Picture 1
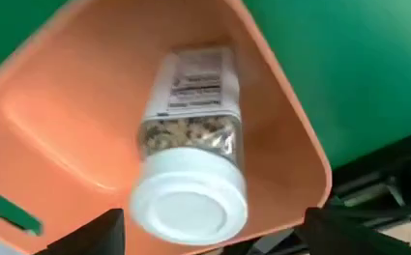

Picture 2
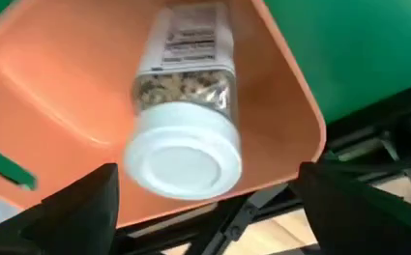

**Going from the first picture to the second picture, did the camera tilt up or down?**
down

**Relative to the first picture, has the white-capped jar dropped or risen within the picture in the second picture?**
risen

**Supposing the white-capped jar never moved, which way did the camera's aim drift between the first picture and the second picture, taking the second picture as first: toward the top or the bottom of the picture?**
the top

